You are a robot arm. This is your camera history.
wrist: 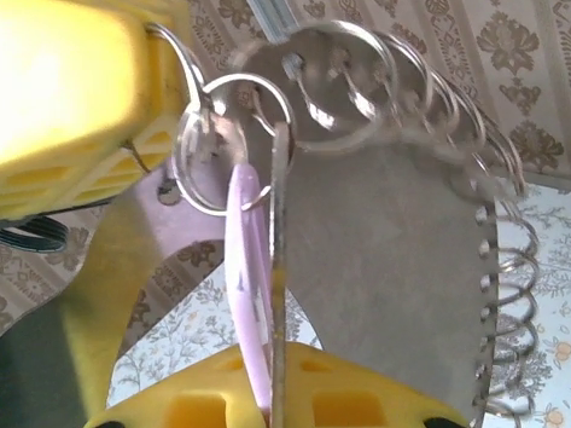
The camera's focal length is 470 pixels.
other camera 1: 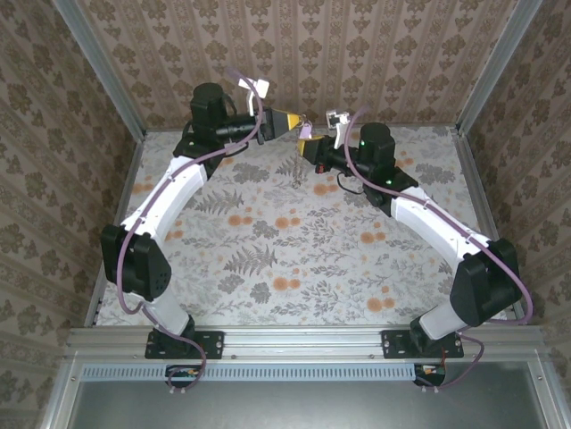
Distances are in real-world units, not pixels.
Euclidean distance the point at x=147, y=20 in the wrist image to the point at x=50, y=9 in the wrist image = 0.013 metres.
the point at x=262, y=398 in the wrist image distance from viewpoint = 0.068 metres.
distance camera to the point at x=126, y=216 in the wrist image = 0.128 metres.
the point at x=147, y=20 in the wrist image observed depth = 0.065 metres.
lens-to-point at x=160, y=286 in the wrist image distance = 0.762 metres.
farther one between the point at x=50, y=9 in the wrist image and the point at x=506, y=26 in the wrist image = The point at x=506, y=26 in the wrist image.
